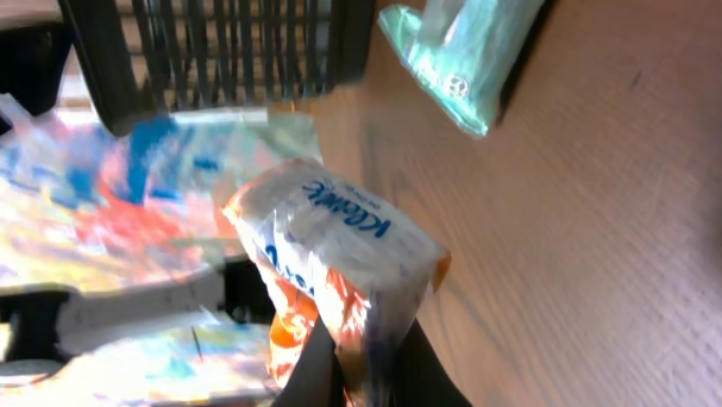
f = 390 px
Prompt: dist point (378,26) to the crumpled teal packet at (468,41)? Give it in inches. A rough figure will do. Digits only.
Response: 10

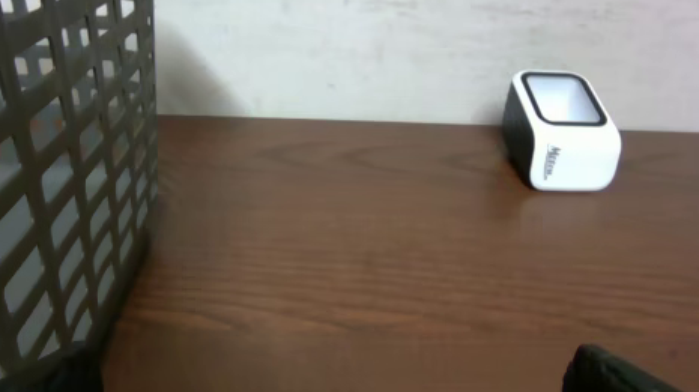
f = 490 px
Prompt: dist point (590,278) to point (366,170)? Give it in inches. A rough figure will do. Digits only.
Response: 9

